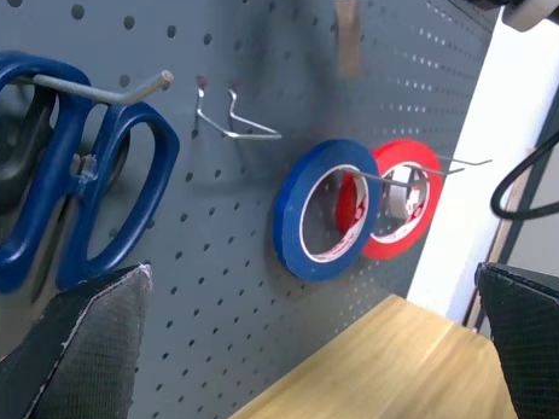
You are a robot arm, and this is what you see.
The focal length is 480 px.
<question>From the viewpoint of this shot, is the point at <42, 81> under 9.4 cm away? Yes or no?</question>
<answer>No</answer>
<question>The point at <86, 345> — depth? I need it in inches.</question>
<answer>Roughly 2.8 in</answer>
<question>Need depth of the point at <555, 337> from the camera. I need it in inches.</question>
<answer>Roughly 3.0 in</answer>
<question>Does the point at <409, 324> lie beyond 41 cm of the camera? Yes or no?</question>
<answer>Yes</answer>
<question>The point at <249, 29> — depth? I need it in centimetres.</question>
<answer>Roughly 27.1 cm</answer>
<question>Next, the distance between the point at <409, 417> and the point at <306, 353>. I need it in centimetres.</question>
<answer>Roughly 11.9 cm</answer>
